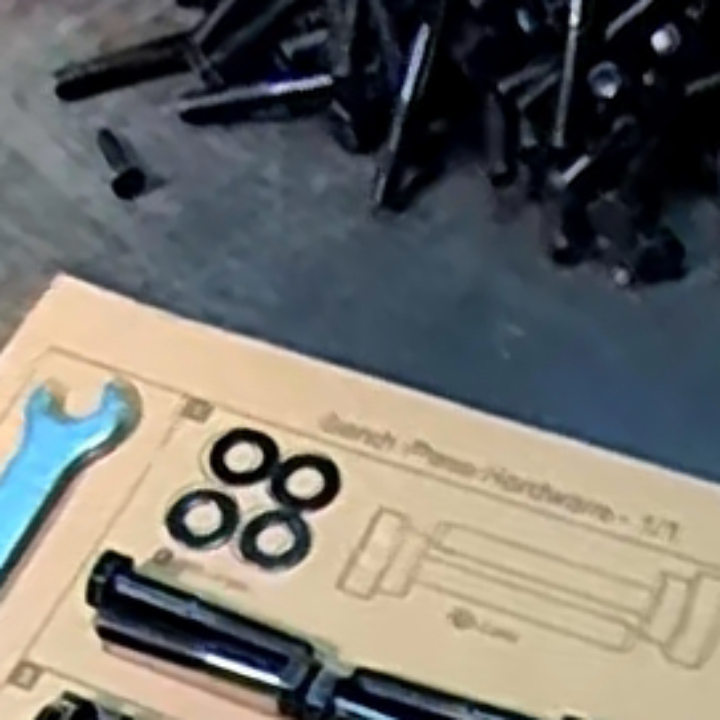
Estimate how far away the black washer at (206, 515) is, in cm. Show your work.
Edges: (164, 519), (240, 519)
Physical span ≈ 2.1 cm
Span in pixels = 240 − 164 = 76 px
Focal length ≈ 1670 px
Depth = focal length × physical span / span in pixels = 1670 × 2.1 / 76 = 46.1 cm
